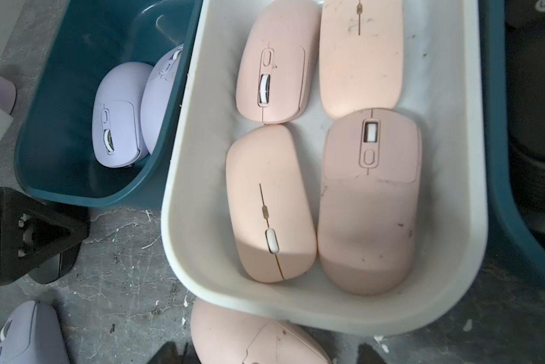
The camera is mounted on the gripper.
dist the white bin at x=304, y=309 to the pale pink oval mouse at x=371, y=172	8.0 centimeters
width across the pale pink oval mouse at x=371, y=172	5.2 centimeters
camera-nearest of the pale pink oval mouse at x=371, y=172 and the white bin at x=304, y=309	the white bin
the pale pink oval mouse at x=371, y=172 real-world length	10.3 centimeters
